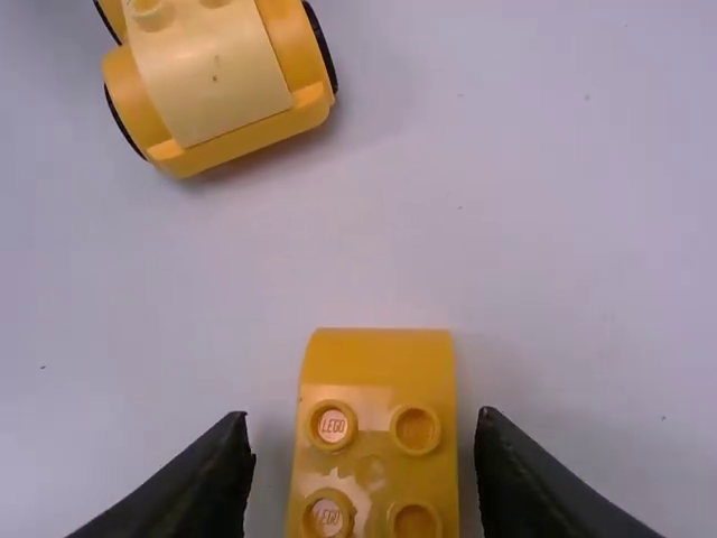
deeper of the spot at [652, 146] and the curved yellow brick at [375, 387] ... The spot at [652, 146].
the spot at [540, 207] depth from viewpoint ... 4.7 in.
camera depth of the spot at [91, 222] ... 5.4 in.
depth at the spot at [525, 284] ... 4.4 in.
the spot at [143, 216] vs the spot at [599, 231] depth delta ... 0.8 in.
spatial distance the curved yellow brick at [375, 387] to the spot at [525, 284] ... 2.0 in.
the spot at [580, 372] depth value ... 4.0 in.
the spot at [652, 146]–the spot at [91, 222] distance ... 6.6 in.
